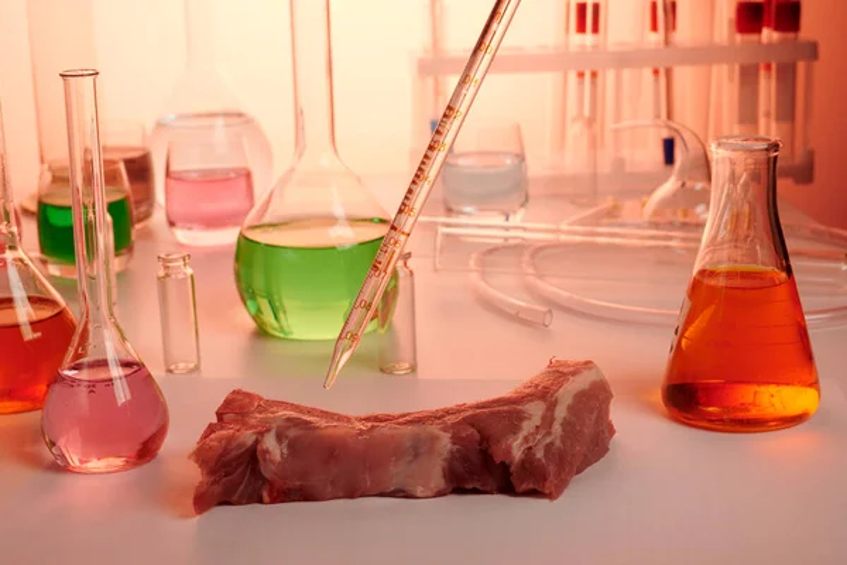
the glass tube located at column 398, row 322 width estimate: 1.8 centimeters.
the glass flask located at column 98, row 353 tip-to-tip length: 18.0 centimeters.
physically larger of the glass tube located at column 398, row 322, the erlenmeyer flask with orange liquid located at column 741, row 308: The erlenmeyer flask with orange liquid.
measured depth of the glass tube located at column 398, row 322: 100.9 centimeters.
